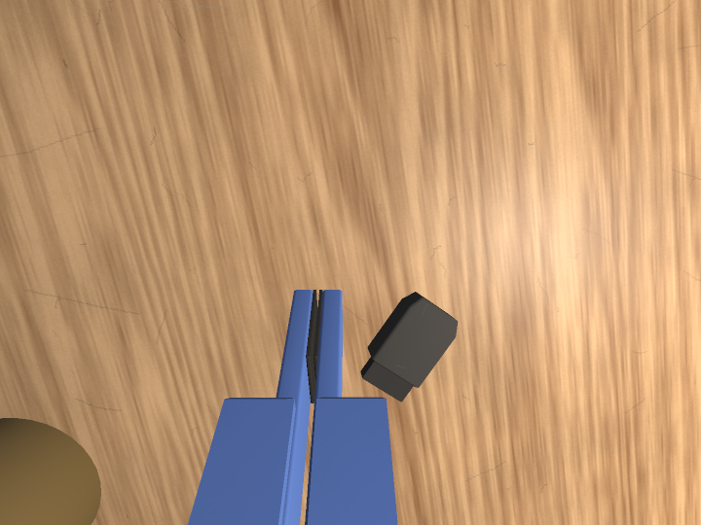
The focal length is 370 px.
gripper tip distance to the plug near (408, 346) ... 44 millimetres
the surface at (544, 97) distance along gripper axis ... 72 millimetres
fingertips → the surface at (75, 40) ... 133 millimetres
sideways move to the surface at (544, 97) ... right by 93 millimetres
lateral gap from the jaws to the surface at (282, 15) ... left by 14 millimetres
